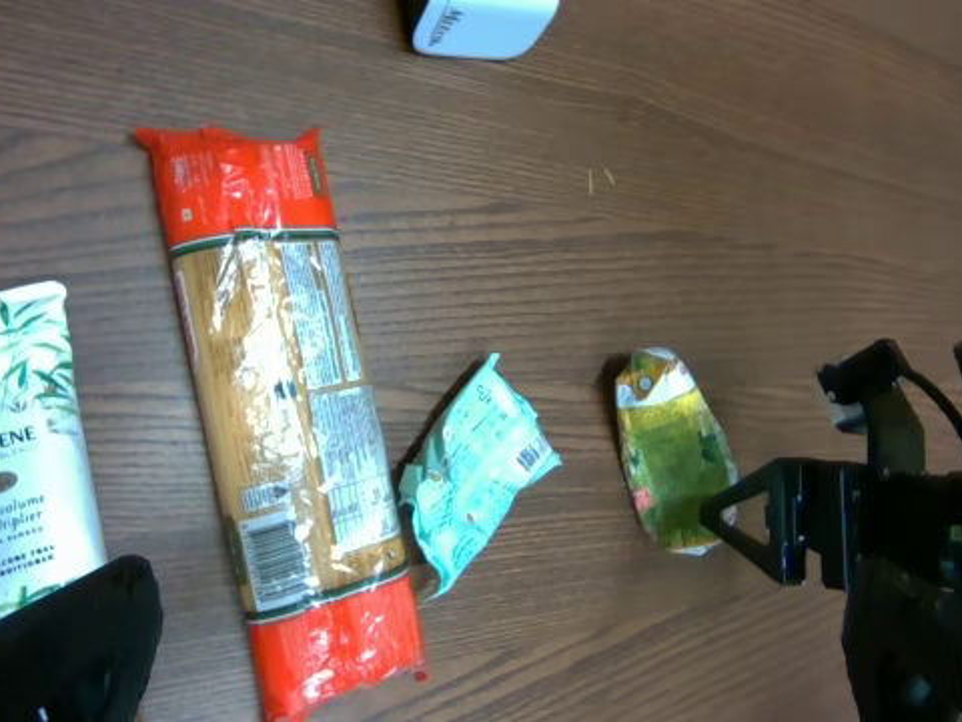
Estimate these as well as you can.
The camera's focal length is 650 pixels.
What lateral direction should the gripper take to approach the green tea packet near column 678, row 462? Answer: right
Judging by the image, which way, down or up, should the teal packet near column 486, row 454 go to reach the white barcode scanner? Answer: up
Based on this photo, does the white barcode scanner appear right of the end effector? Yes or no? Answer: no
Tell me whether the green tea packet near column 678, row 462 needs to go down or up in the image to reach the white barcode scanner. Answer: up
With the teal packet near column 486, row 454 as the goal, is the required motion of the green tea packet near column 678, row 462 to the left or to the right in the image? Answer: left
